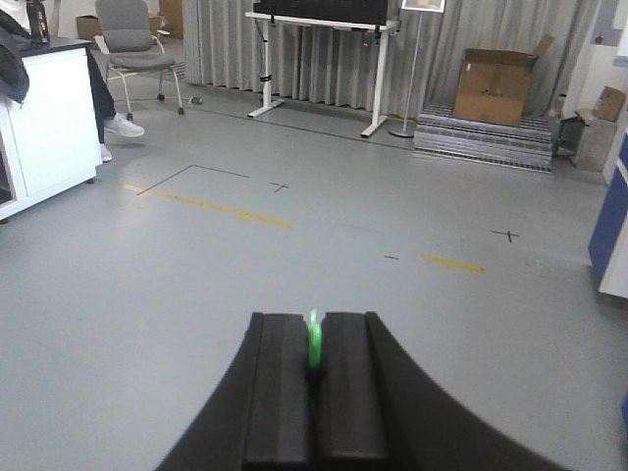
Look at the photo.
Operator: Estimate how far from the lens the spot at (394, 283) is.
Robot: roughly 202.5 cm
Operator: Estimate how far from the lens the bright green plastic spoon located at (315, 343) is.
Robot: roughly 10.6 cm
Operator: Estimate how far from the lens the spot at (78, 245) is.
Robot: roughly 213.7 cm
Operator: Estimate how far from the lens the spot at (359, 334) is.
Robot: roughly 11.0 cm
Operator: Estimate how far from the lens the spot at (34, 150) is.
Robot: roughly 231.7 cm
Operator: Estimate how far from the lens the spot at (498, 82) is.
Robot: roughly 346.5 cm
